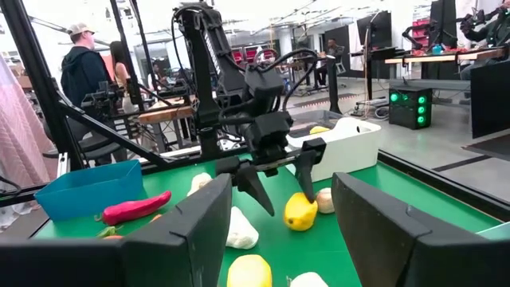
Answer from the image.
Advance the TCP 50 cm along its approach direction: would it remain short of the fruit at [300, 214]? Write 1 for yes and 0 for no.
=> 0
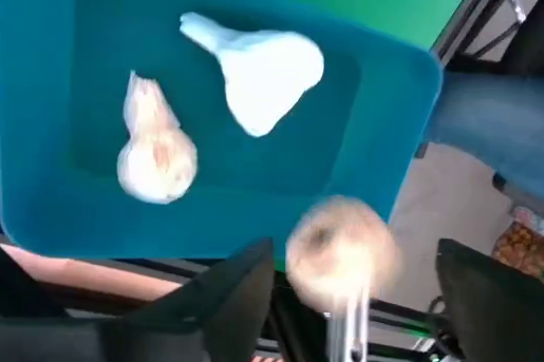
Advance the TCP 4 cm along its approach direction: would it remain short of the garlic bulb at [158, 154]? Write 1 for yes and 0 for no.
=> 1
